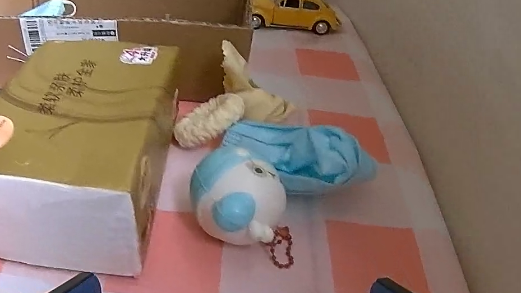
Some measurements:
(1) Roughly how far is the blue-and-white plush toy at <237, 193> from the yellow toy car at <286, 6> in the actual scene? Use a full sentence.
Solution: The blue-and-white plush toy at <237, 193> and the yellow toy car at <286, 6> are 307 mm apart.
(2) Grasp planning: width of the blue-and-white plush toy? Use a full sentence.
Solution: A grasp on the blue-and-white plush toy requires a jaw opening of about 48 mm.
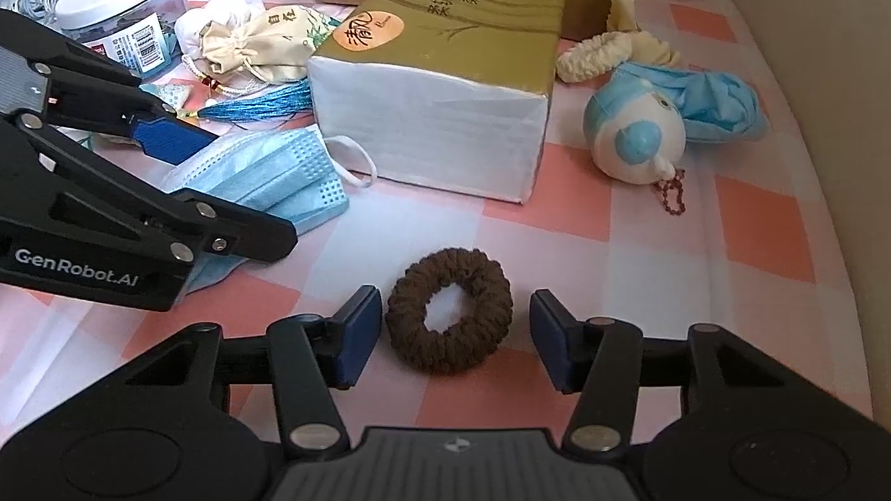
(3) Roughly how far is the brown scrunchie at <464, 346> from the blue mask at <280, 173> in the actual scene? Use a full sentence.
Solution: The brown scrunchie at <464, 346> and the blue mask at <280, 173> are 89 mm apart.
(4) Grasp planning: width of the brown scrunchie? Use a full sentence.
Solution: A grasp on the brown scrunchie requires a jaw opening of about 42 mm.
